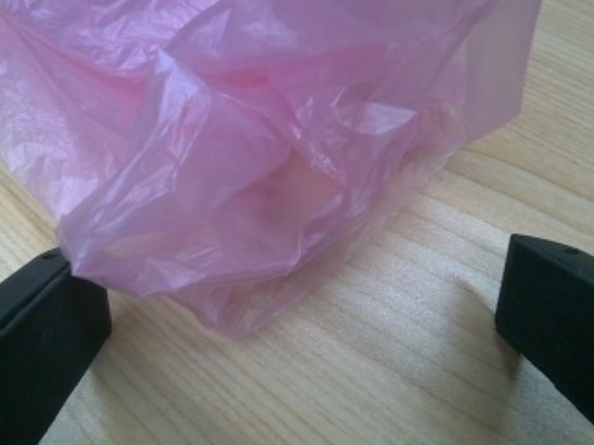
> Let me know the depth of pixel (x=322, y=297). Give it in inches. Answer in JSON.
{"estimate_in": 4}
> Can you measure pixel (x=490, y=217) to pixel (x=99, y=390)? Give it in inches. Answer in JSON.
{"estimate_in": 4}
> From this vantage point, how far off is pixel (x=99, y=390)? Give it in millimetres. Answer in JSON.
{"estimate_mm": 85}
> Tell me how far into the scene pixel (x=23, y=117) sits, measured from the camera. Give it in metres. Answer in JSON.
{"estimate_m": 0.10}
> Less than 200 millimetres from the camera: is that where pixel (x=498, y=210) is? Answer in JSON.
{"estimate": true}
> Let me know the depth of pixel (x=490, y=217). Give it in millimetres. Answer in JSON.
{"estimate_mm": 110}
